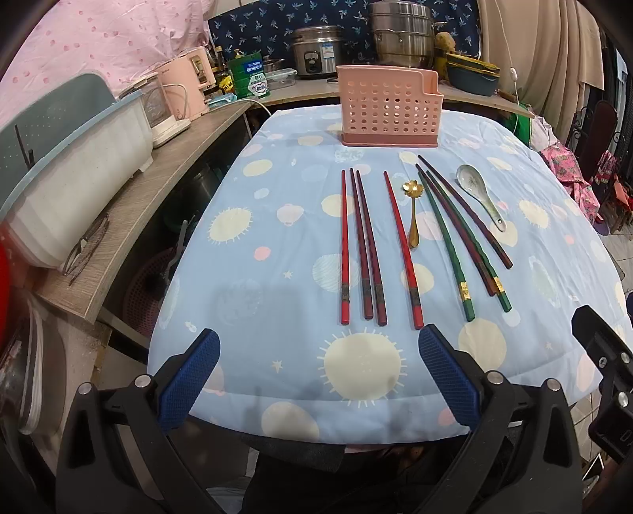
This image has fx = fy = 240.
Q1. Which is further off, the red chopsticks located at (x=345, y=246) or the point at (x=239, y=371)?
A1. The red chopsticks located at (x=345, y=246)

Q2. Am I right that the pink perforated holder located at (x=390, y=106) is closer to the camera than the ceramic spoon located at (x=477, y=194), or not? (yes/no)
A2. No

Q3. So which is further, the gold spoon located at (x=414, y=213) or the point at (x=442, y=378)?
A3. The gold spoon located at (x=414, y=213)

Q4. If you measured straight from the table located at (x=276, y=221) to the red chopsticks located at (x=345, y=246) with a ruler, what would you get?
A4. Roughly 9.6 cm

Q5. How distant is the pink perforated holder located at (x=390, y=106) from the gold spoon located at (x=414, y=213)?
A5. Roughly 20.3 cm

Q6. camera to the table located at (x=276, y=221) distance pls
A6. Roughly 29.9 cm

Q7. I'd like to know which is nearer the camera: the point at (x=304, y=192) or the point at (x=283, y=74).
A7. The point at (x=304, y=192)

